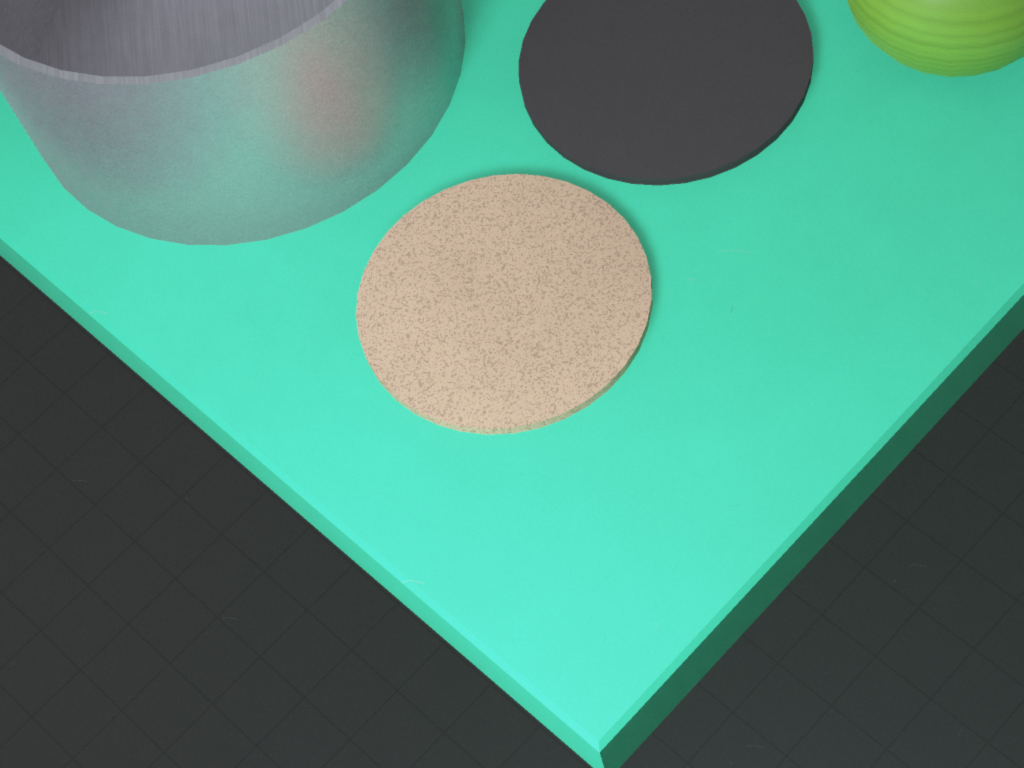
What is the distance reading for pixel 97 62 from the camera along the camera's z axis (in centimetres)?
74.9

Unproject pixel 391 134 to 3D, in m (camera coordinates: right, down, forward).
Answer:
(-0.041, -0.086, 0.692)

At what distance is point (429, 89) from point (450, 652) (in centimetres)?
85.7

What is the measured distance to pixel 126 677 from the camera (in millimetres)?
1528

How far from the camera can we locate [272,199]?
2.247ft

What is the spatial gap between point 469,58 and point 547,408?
0.498 ft

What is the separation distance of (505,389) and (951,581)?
891 mm

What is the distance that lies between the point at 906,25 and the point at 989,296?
0.303ft

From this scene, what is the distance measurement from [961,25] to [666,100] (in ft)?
0.354

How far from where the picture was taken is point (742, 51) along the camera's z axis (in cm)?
71.1

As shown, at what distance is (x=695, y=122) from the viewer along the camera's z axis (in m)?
0.698

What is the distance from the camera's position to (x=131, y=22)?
75.7cm

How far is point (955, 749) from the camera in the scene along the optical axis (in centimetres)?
141.3

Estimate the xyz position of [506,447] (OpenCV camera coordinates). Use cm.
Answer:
(-0.2, 2.1, 65.1)

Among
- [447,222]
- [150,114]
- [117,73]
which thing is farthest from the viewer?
[117,73]

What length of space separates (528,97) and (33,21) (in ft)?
0.625

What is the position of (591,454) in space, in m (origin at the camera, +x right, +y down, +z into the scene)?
(0.025, 0.023, 0.645)

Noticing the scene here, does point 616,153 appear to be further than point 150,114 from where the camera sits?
Yes

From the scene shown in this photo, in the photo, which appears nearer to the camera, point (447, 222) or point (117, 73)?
point (447, 222)

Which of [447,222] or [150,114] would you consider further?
[447,222]

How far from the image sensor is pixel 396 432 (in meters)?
0.659

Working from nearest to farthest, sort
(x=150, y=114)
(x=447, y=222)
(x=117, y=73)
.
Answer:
1. (x=150, y=114)
2. (x=447, y=222)
3. (x=117, y=73)

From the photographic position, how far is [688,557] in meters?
0.623
